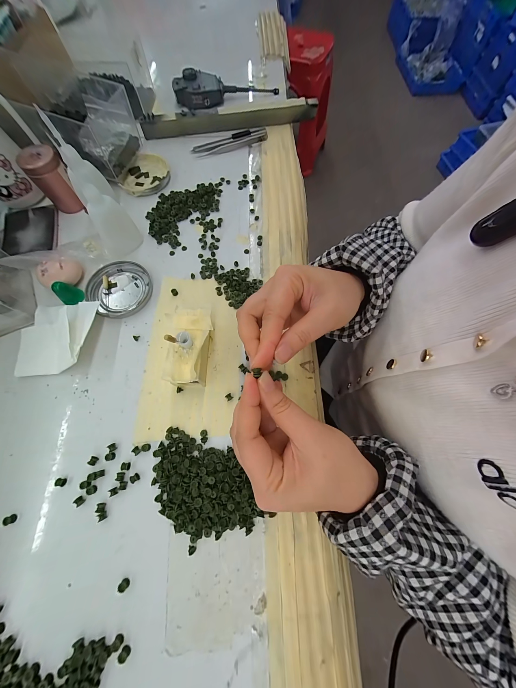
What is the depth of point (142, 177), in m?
0.350
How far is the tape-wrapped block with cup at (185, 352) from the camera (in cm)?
24.6
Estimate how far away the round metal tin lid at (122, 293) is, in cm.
29.0
